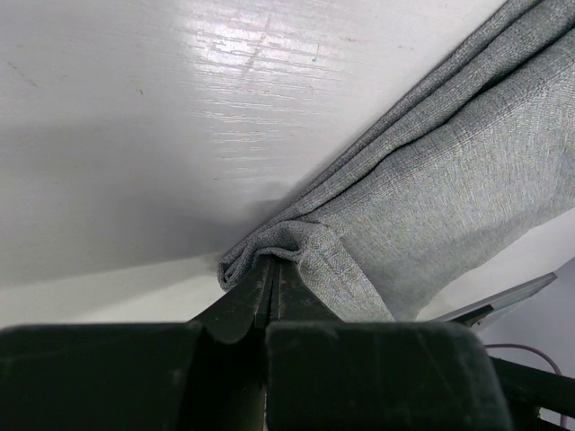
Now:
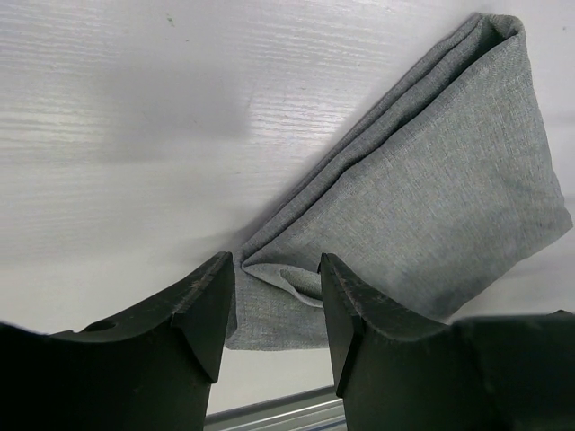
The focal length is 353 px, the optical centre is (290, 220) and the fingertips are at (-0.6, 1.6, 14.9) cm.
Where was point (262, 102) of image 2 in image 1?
[279, 61]
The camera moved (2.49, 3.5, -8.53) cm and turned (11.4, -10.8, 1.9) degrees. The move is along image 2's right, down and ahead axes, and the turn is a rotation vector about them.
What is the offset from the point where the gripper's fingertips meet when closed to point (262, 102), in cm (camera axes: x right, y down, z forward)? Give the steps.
Match in image 1: (279, 61)
Lens distortion: small
Corrected for the turn = (279, 61) rotated by (-11.4, 10.8, -1.9) degrees = (341, 138)
Shift in x = 341 − 262 = 79 px
Pixels from centre = 341 − 290 = 51 px
Depth = (focal length × move right − pixels from centre × move ahead) ÷ shift = (353 × 2.49 − 51 × (-8.53)) ÷ 79 = (878.97 − (-435.03)) ÷ 79 = 1314 ÷ 79 = 16.6 cm
Right of the camera = (x − centre x) × depth ÷ focal length = (262 − 290) × 16.6 ÷ 353 = -1.3 cm
Down from the camera = (y − centre y) × depth ÷ focal length = (102 − 220) × 16.6 ÷ 353 = -5.5 cm
Offset = (right, down, depth) − fingertips = (-1.3, -5.5, 16.6) − (-0.6, 1.6, 14.9) = (-0.7, -7.1, 1.7) cm
Would the fingertips close on that exact spot? no
